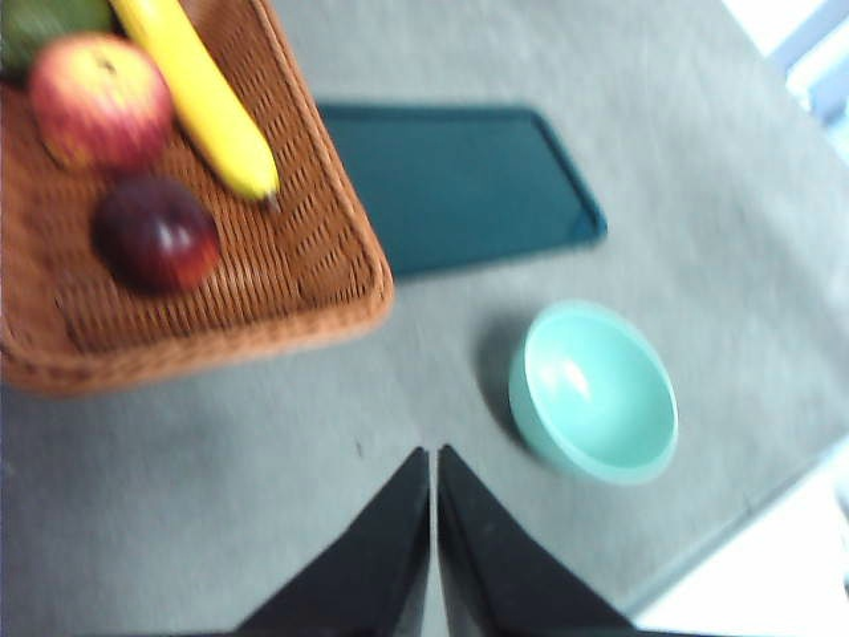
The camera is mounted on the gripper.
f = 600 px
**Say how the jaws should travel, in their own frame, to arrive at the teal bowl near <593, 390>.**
right 12.2 cm, then down 14.3 cm, then forward 31.1 cm

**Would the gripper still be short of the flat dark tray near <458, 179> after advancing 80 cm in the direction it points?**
nope

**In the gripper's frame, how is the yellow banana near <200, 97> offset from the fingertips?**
left 14.1 cm, then up 6.9 cm, then forward 28.2 cm

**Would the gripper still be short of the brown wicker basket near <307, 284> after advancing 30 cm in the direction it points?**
nope

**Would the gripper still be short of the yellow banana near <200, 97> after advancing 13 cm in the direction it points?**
yep

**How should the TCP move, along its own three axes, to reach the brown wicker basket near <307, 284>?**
left 8.1 cm, then down 4.1 cm, then forward 25.7 cm

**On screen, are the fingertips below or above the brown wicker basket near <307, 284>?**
below

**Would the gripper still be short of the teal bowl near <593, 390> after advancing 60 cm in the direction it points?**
nope

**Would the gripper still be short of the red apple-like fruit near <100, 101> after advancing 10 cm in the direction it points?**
yep

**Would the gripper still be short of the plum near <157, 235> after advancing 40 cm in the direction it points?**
nope

